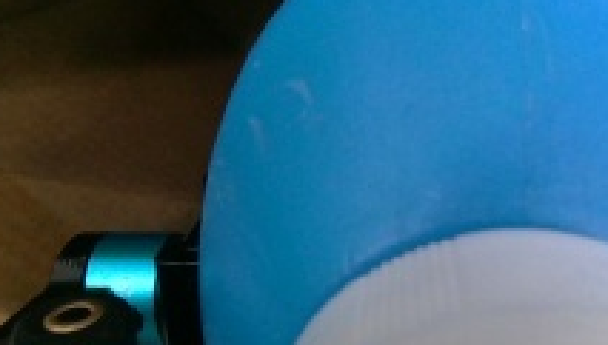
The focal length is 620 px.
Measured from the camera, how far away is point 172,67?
175 millimetres

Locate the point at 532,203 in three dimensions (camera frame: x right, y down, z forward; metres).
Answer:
(0.027, 0.004, 0.071)

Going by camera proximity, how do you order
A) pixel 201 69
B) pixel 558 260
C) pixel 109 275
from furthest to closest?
pixel 201 69, pixel 109 275, pixel 558 260

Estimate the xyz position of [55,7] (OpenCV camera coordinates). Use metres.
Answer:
(-0.057, -0.038, 0.151)

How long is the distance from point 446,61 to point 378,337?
0.112 ft

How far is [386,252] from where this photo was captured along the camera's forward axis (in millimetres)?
74

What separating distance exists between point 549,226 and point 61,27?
0.394ft

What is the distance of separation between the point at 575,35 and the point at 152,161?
0.094 metres

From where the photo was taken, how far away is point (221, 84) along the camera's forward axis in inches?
7.51

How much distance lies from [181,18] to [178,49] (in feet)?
0.079

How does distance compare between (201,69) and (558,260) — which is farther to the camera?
(201,69)

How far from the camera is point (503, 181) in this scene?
72mm

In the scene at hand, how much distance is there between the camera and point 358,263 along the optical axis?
0.247 ft

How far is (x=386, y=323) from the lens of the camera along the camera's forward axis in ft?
0.208

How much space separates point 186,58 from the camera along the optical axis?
185mm

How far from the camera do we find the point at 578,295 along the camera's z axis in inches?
2.32

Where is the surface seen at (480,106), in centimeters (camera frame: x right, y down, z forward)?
(2.1, -0.8, 7.2)

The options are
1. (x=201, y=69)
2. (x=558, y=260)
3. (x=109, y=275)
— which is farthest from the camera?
(x=201, y=69)

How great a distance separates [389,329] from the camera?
6.2cm

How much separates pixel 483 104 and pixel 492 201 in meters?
0.012

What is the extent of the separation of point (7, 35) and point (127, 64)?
32 mm

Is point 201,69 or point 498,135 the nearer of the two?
point 498,135

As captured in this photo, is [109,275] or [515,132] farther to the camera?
[109,275]
